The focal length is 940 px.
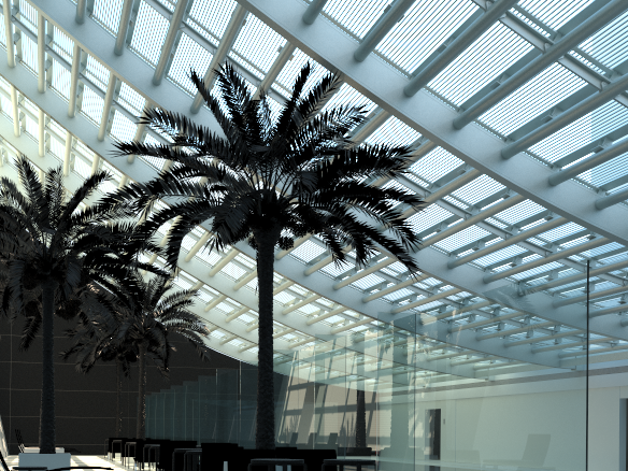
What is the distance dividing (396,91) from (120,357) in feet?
89.9

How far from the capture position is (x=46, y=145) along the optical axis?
3208 centimetres

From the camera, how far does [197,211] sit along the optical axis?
1423cm

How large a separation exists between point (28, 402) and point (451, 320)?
35229 mm

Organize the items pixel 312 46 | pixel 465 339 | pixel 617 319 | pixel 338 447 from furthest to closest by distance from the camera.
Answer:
pixel 617 319 → pixel 312 46 → pixel 338 447 → pixel 465 339

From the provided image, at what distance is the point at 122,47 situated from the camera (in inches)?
804

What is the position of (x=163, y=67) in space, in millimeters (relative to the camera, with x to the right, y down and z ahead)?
(-3009, -3294, 19929)

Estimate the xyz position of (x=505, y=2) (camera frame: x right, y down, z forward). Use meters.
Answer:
(2.41, -2.85, 12.49)

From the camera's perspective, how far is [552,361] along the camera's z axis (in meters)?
8.61

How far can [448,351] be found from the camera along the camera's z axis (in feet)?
35.6

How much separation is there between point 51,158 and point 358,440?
70.1 feet

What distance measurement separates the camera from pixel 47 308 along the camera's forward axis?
19500 millimetres

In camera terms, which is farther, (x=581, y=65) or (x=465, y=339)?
(x=581, y=65)

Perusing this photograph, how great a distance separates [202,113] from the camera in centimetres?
2107

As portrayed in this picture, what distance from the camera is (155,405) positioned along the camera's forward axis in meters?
35.8

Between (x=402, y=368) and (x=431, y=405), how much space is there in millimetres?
748

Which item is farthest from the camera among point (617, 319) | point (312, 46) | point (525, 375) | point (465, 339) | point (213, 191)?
point (617, 319)

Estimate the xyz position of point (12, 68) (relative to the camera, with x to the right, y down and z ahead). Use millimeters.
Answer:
(-7962, -4295, 26251)

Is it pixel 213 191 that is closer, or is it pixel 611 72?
pixel 611 72

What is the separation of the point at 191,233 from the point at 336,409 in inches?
645

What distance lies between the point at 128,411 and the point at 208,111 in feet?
83.9

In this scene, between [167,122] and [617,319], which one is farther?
[617,319]

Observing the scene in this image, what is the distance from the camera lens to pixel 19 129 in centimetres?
3140
